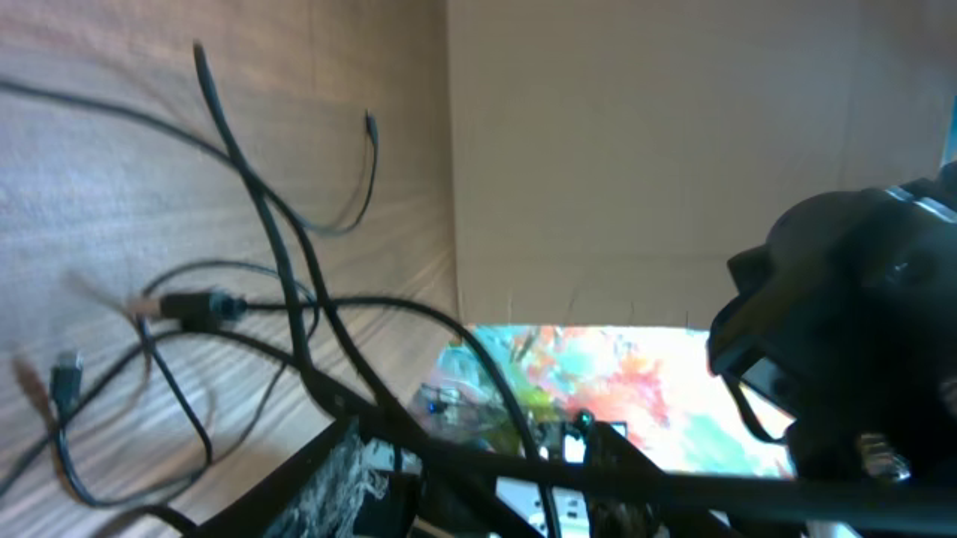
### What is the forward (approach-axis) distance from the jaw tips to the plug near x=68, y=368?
11.0 cm along the approach axis.

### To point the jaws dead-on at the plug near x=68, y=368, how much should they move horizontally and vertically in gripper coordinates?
Shift 19.2 cm left and 6.7 cm down.

